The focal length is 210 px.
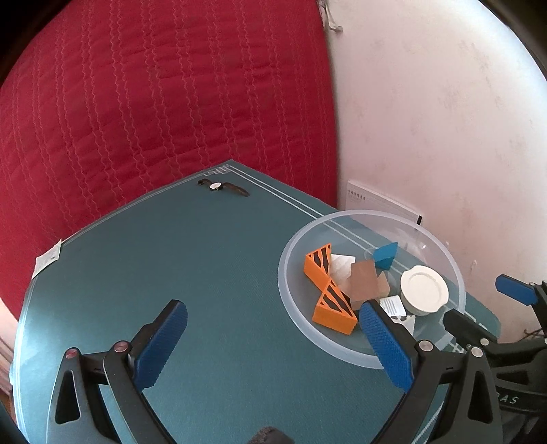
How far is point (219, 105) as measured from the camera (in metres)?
0.539

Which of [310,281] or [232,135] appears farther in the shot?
[232,135]

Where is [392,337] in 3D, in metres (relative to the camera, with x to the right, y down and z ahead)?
(0.049, 0.041, 0.071)

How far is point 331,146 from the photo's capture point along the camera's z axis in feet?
2.804

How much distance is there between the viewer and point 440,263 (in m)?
0.212

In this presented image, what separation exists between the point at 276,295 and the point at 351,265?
3.60 inches

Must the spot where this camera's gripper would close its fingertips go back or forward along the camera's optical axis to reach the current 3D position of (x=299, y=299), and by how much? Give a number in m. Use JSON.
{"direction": "forward", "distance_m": 0.077}

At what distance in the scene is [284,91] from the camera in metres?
0.615

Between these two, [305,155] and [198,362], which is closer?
[198,362]

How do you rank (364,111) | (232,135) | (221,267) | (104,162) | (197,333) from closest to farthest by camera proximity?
(197,333)
(221,267)
(104,162)
(232,135)
(364,111)

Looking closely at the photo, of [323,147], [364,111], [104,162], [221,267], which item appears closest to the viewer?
[221,267]

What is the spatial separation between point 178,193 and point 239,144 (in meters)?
0.274

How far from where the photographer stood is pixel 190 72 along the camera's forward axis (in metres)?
0.435

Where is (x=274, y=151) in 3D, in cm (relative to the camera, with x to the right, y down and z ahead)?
(0.1, -31.9, 71.9)

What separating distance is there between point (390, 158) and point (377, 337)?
2.649 feet

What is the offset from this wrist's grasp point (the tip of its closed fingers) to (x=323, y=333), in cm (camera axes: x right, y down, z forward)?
(4.9, 5.7, 5.8)

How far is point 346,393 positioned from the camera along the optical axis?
140 mm

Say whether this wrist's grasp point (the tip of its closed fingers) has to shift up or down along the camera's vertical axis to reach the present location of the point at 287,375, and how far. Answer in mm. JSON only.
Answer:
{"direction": "down", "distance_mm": 89}

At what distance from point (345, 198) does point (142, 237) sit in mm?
916

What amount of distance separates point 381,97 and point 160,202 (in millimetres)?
816

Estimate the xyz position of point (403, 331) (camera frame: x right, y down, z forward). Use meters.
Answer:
(0.056, 0.040, 0.073)

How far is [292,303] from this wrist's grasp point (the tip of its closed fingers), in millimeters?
64

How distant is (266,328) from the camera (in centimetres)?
20.5

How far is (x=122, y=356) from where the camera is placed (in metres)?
0.055

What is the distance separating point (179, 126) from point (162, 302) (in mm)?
513

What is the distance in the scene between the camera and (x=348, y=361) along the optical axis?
0.454 ft

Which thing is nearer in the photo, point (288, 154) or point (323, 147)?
point (288, 154)
